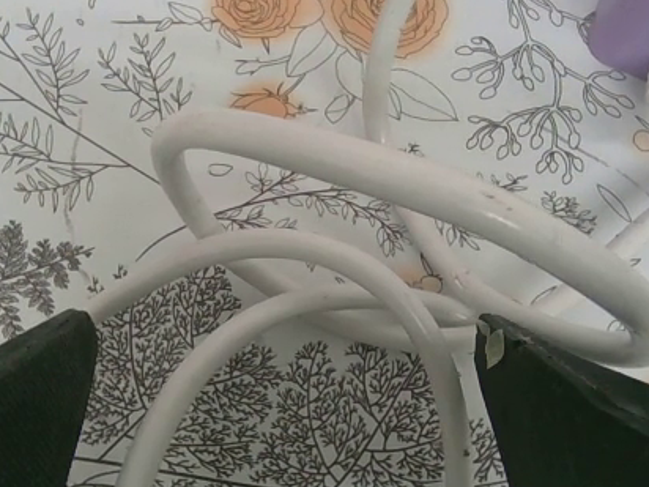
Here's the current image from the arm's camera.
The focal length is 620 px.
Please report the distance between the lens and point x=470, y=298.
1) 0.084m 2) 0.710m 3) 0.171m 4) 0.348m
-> 3
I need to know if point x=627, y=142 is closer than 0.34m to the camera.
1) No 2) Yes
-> 2
